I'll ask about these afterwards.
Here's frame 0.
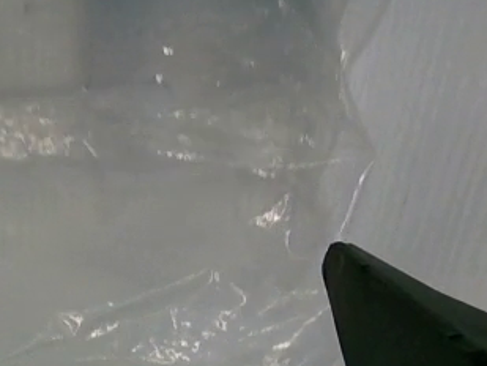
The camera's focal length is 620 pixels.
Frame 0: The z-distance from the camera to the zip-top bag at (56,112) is 19.3 cm.
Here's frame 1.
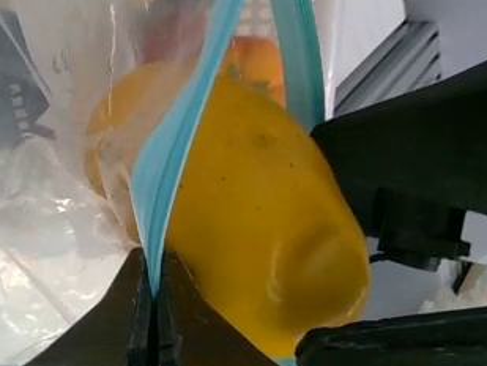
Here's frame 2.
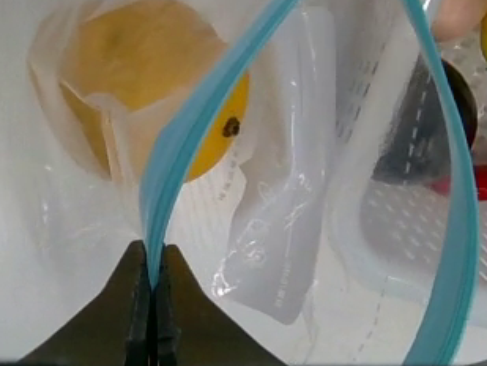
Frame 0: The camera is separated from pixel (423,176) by 21.2 cm.
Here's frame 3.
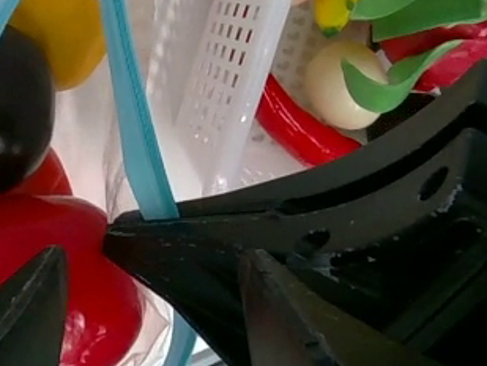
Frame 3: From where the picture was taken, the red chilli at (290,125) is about 37.4 cm away.
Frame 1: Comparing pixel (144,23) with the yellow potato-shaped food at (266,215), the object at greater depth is pixel (144,23).
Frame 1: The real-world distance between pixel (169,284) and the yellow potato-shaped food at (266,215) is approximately 4.1 cm.
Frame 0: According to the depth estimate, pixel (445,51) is 19.2 cm from the camera.
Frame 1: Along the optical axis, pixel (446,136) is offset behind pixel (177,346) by 9.8 cm.
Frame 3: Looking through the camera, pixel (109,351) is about 18.6 cm away.
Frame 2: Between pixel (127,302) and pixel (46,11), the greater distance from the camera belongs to pixel (46,11).
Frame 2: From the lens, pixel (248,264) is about 35.1 cm away.
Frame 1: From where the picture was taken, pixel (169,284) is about 11.4 cm away.
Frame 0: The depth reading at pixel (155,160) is 20.3 cm.
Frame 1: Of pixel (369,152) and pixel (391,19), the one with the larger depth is pixel (391,19).
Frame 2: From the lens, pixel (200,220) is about 34.3 cm away.
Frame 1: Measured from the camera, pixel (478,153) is 18.7 cm away.
